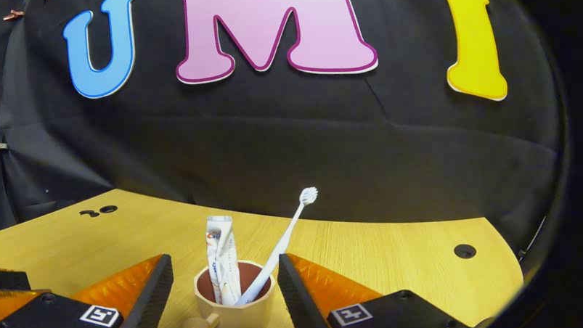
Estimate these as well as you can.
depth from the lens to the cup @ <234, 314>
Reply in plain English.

The photo places the cup @ <234, 314> at a depth of 15.0 cm.

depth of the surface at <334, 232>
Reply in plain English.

The photo places the surface at <334, 232> at a depth of 43.7 cm.

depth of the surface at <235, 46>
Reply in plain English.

The photo places the surface at <235, 46> at a depth of 35.0 cm.

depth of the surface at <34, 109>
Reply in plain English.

The photo places the surface at <34, 109> at a depth of 42.8 cm.

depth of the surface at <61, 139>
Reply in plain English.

The photo places the surface at <61, 139> at a depth of 50.7 cm.

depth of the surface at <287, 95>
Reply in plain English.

The photo places the surface at <287, 95> at a depth of 38.2 cm.

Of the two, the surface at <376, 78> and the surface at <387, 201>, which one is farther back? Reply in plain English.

In this photo, of the surface at <376, 78> and the surface at <387, 201>, the more distant one is the surface at <387, 201>.

